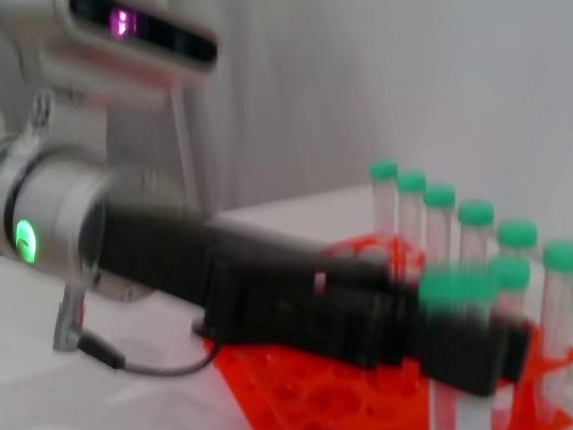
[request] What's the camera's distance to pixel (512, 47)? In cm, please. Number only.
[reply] 54.4
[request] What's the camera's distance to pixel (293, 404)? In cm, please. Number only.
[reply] 33.5
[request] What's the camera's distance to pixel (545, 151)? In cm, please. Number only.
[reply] 53.6
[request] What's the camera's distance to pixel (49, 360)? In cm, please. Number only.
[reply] 47.9
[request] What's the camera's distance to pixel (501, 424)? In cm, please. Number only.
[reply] 35.7
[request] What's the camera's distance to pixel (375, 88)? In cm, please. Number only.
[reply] 74.5
